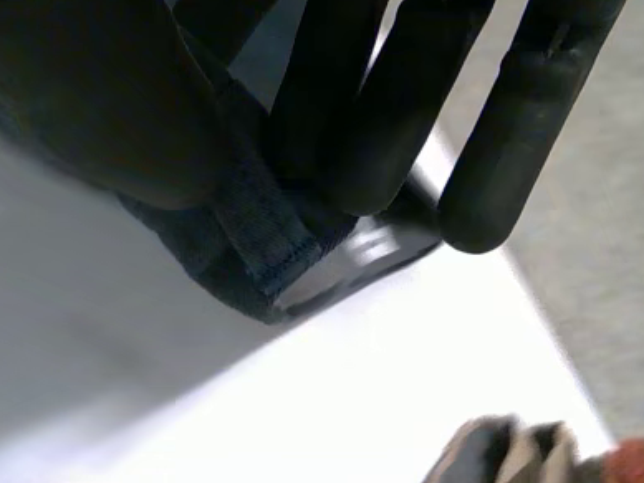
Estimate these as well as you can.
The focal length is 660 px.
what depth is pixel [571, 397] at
The depth is 61.7 centimeters.
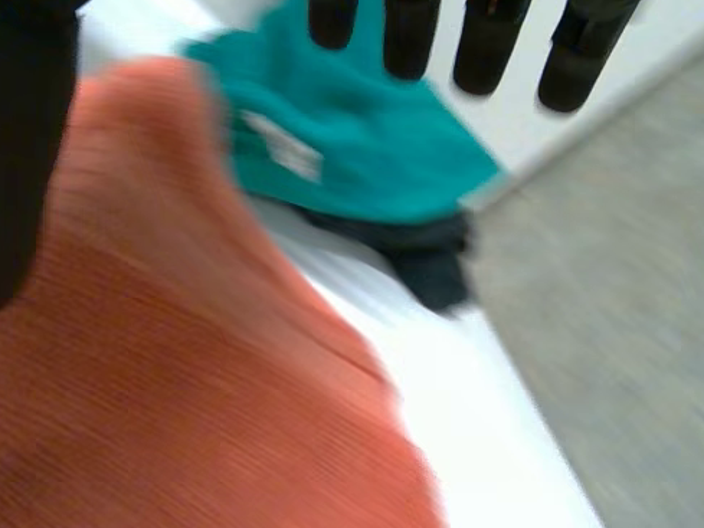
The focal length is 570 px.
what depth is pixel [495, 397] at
The depth is 55.9 centimeters.
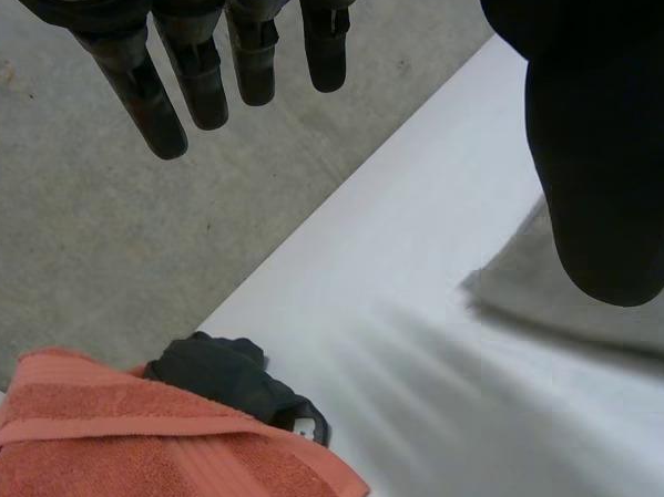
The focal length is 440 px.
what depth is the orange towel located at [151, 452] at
The depth is 27.2 centimeters.
